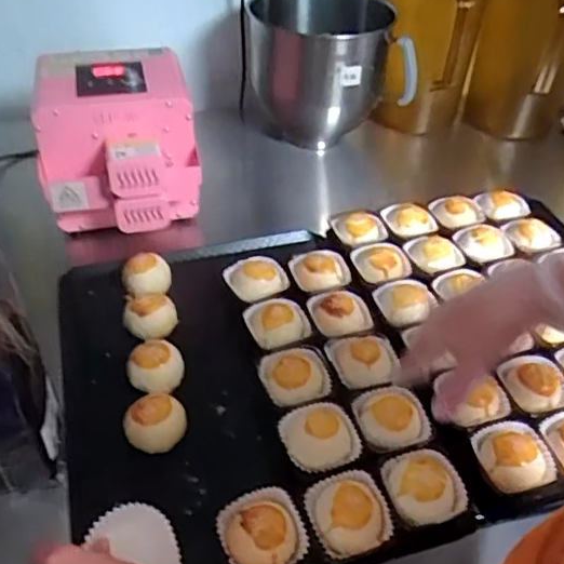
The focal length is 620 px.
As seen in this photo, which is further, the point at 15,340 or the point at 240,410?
the point at 240,410

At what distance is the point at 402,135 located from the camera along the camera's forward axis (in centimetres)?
113.2

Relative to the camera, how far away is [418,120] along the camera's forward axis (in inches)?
44.21

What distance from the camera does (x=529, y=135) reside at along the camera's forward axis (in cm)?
115.2

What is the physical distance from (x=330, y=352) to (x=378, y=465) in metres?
0.141

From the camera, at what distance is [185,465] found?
1.983ft

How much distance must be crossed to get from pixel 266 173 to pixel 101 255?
1.210ft

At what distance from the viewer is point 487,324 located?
43.7 cm

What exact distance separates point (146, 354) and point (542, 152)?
0.901 m

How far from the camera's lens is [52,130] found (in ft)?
2.525

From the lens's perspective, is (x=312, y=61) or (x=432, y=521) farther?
(x=312, y=61)

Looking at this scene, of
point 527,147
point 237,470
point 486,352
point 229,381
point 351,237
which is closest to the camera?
point 486,352

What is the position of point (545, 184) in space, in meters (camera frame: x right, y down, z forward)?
(0.526, -0.195, 1.217)

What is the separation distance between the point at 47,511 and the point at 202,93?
0.729 m

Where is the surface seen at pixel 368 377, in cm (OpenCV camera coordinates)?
(9.0, 9.9, 64.1)

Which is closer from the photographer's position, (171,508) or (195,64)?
(171,508)

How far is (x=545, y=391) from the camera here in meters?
0.632

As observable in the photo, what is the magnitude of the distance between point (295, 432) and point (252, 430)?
69mm

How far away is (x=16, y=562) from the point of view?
53.2 cm

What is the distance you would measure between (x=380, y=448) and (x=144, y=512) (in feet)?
0.749

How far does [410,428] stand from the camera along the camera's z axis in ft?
1.972

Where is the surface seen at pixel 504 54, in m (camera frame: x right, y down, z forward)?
(0.426, -0.436, 1.163)

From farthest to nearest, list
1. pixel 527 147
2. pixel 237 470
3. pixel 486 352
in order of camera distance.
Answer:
pixel 527 147, pixel 237 470, pixel 486 352
